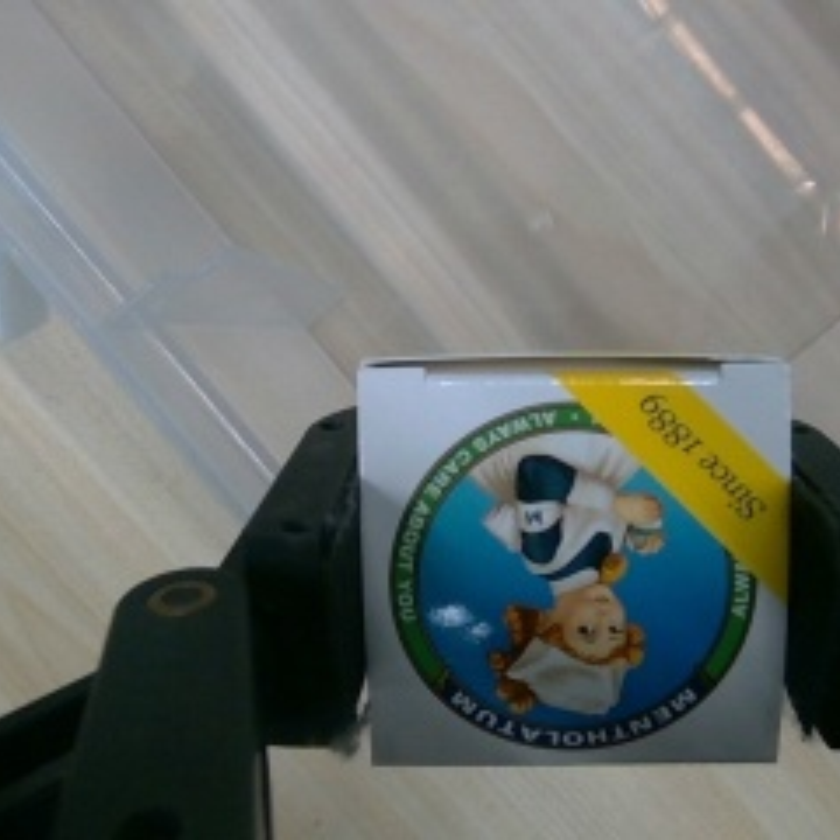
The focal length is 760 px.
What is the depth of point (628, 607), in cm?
8.2
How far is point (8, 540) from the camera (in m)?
0.219
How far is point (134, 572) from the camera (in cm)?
22.1
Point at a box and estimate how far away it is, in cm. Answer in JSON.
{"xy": [572, 481], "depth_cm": 8.1}
